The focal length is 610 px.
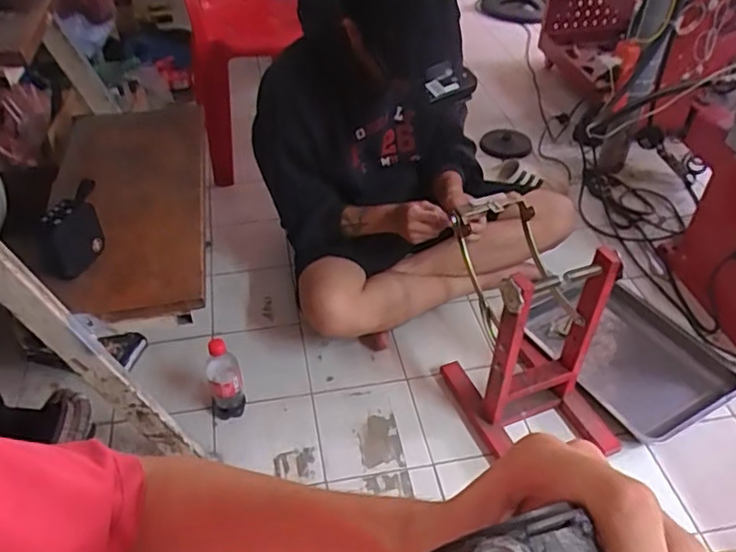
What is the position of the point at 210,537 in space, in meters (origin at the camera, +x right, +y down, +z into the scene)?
(-0.084, 0.139, 0.322)

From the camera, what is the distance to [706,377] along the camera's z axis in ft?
4.656

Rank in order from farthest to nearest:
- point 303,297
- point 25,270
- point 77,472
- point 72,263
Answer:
point 303,297 → point 72,263 → point 25,270 → point 77,472

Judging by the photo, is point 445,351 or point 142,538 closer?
point 142,538

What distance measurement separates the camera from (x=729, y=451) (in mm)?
1242

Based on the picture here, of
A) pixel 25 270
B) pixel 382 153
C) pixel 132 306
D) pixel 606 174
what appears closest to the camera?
pixel 25 270

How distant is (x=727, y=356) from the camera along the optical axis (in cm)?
146.8

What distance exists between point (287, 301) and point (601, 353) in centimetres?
77.4

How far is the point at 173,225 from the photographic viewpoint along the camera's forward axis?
100.7 cm

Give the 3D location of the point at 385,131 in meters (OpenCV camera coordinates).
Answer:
(0.041, -0.341, 1.450)

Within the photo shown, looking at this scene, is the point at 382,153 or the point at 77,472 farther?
the point at 382,153

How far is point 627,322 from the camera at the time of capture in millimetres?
1548

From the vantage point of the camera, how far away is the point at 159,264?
0.940 meters

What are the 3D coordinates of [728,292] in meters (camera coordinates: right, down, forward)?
(0.844, 0.039, 1.482)

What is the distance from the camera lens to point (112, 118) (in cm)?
157.1

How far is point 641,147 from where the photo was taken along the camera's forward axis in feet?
7.126

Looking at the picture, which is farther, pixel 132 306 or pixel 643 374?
pixel 643 374

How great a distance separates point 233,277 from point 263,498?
138.0 centimetres

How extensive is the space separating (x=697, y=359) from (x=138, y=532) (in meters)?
1.411

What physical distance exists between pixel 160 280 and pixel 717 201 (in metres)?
1.352

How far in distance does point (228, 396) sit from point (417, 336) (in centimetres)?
43.3

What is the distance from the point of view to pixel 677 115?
2122 millimetres

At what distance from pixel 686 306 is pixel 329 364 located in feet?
3.048
